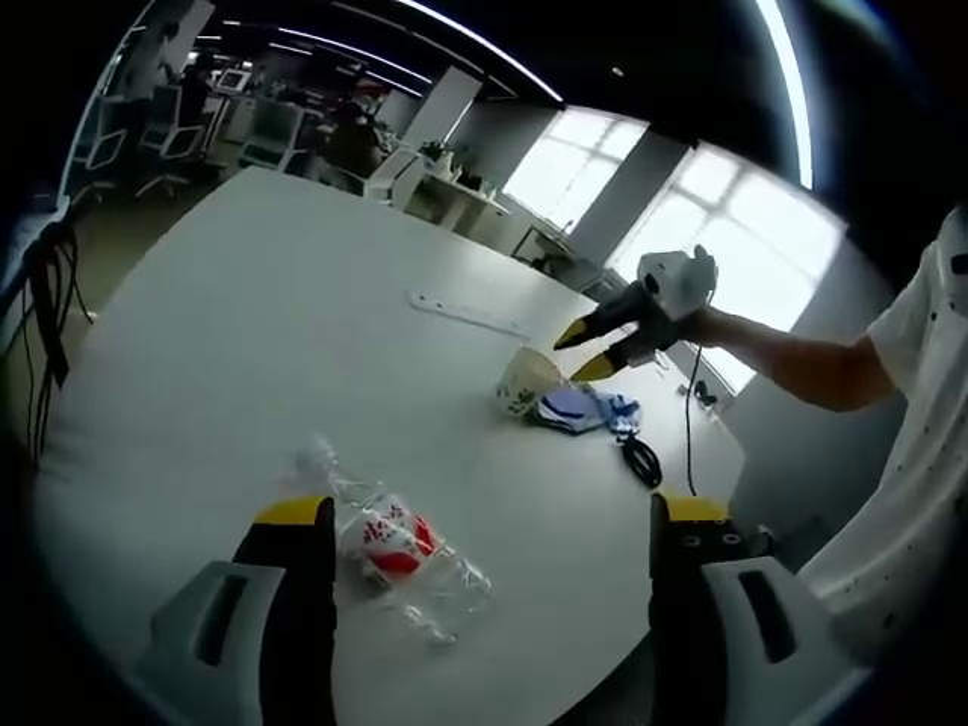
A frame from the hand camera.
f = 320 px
estimated width of the paper cup near x=522, y=381 (centimetres):
5.8
less depth (the white round table near x=257, y=333 vs the white power strip near x=468, y=312):
white round table
max dimension of the paper cup near x=522, y=381 (centimetres):
8.9
the paper cup near x=522, y=381 depth estimate (centimetres):
39.2
depth at the blue-and-white packet near x=581, y=406 (centimetres):
55.2
